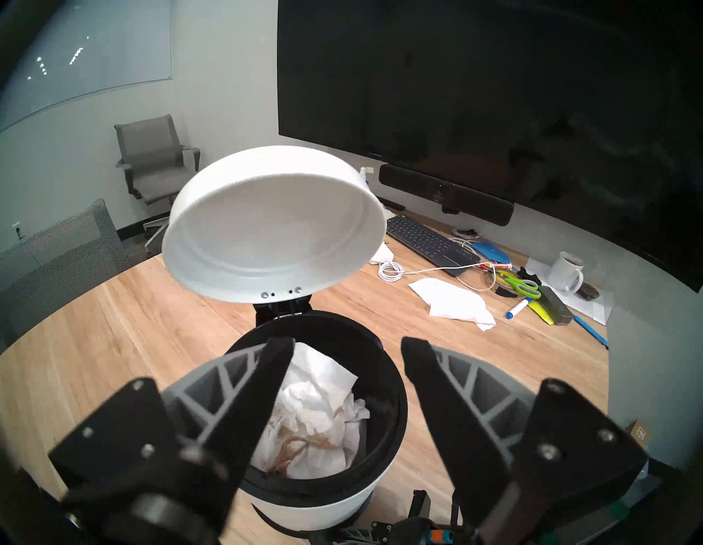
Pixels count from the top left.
- Give me the depth of the spot at pixel (x=519, y=255). Report lengths in meters. Return JSON.
- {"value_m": 0.896}
- Give me the direct distance from the white bin @ (x=323, y=505) to the spot at pixel (x=332, y=152). Report lengths in meters. Return JSON.
- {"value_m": 1.280}
- Camera distance of the white bin @ (x=323, y=505)? Report lengths in meters. Return JSON.
- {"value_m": 0.151}
- The spot at pixel (x=412, y=246) or the spot at pixel (x=395, y=348): which one is nearer the camera? Return JSON.
- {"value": "spot at pixel (x=395, y=348)"}
